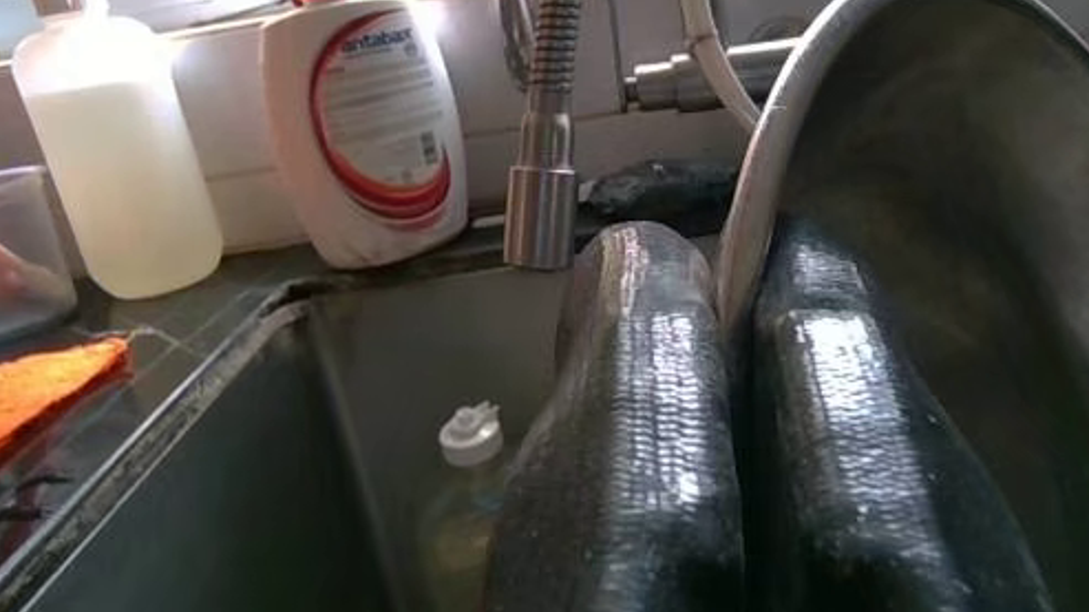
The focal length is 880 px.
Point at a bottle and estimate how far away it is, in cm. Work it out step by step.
Pixel: (363, 113)
Edge pixels: (265, 89), (437, 46)
Apparent span = sqrt((437 - 265)^2 + (89 - 46)^2) = 177 px
Real span: about 8.6 cm
Distance = focal length * real span / apparent span = 880 * 8.6 / 177 = 42.8 cm
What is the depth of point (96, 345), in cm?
39.1
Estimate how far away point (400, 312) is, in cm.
45.4
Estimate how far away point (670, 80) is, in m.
0.437
